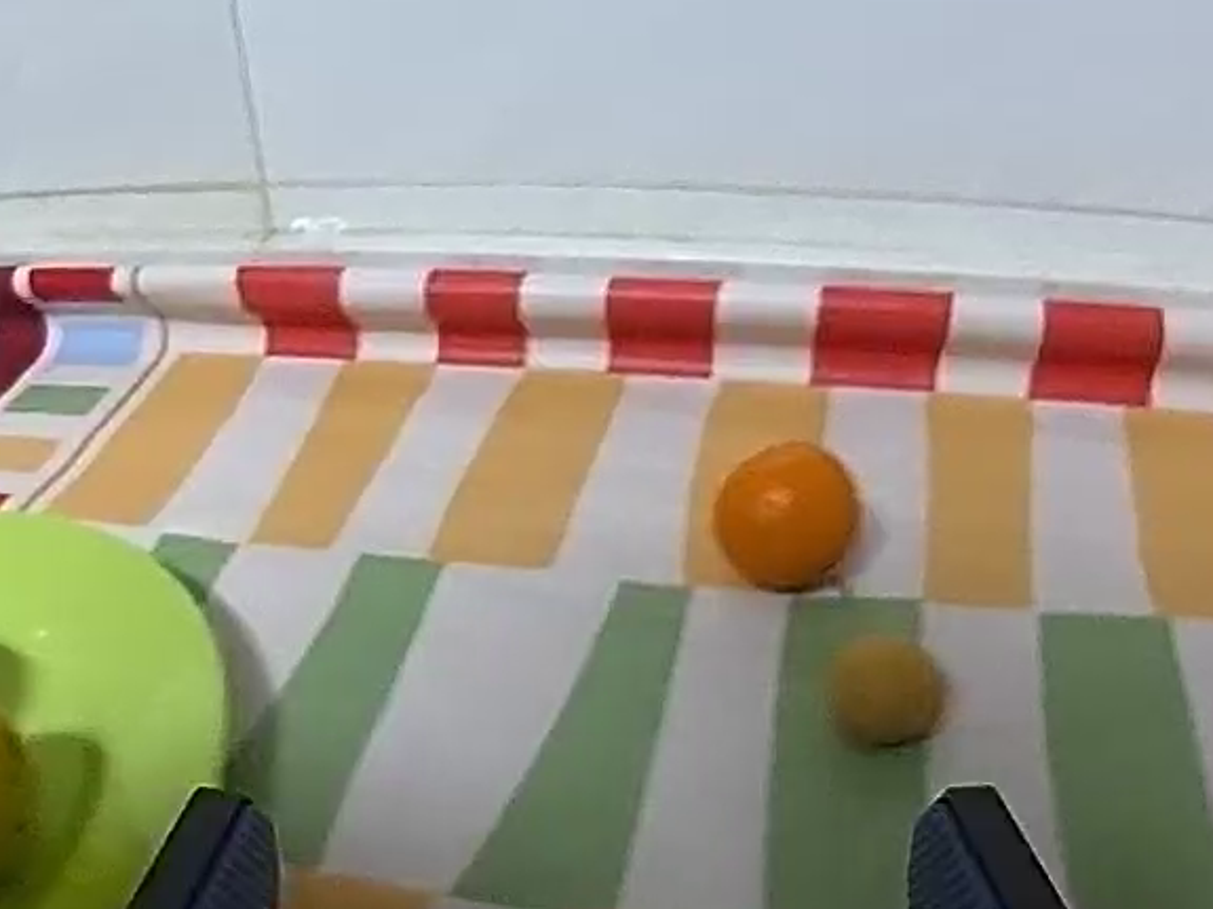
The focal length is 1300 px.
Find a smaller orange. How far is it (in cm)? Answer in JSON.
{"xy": [790, 498], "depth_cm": 34.1}
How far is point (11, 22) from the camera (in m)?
0.45
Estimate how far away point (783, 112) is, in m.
0.42
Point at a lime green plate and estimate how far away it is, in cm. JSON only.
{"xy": [74, 631], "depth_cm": 34.1}
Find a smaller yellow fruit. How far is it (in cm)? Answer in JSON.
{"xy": [884, 680], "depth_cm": 30.0}
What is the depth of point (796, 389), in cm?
44.1
